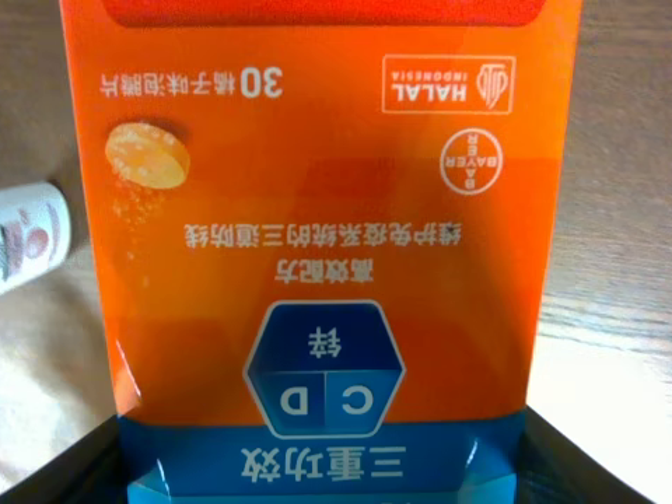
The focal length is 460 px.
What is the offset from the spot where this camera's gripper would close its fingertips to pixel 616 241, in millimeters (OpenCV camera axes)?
(173, -41, 186)

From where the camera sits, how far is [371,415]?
0.069 meters

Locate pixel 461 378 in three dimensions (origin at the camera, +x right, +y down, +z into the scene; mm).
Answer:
(19, 19, 70)

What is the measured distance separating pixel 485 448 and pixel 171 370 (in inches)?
1.97

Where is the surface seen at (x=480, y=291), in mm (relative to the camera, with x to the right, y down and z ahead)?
(21, 6, 68)

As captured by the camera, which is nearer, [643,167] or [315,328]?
[315,328]

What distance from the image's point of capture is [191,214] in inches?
2.44

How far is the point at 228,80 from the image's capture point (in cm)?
5.9

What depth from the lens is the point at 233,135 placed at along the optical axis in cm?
6.1

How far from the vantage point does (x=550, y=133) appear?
65 mm

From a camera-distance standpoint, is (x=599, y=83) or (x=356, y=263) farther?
(x=599, y=83)

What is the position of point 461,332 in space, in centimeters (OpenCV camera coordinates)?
(1.8, 1.2, 6.9)

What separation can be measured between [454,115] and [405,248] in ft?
0.063

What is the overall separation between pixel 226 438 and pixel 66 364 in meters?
0.351

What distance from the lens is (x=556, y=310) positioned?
29.6 centimetres

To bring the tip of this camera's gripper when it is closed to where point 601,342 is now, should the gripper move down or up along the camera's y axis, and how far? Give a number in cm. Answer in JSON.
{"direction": "down", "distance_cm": 2.3}

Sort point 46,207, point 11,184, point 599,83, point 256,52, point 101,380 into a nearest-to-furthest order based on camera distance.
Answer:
point 256,52, point 599,83, point 46,207, point 11,184, point 101,380

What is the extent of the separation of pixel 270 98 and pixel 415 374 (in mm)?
45

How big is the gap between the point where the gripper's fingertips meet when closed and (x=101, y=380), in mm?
320

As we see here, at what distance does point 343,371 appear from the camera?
0.068m

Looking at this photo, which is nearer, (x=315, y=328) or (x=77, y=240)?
(x=315, y=328)

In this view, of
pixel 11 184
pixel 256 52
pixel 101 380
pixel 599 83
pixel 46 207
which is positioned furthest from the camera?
pixel 101 380

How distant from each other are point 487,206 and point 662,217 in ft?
0.877

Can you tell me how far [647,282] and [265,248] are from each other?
297 mm

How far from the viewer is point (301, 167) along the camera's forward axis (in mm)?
62

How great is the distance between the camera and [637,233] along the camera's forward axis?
27.8 centimetres

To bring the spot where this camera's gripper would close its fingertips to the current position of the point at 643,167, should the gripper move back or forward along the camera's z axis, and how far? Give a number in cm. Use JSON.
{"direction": "forward", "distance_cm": 17.4}
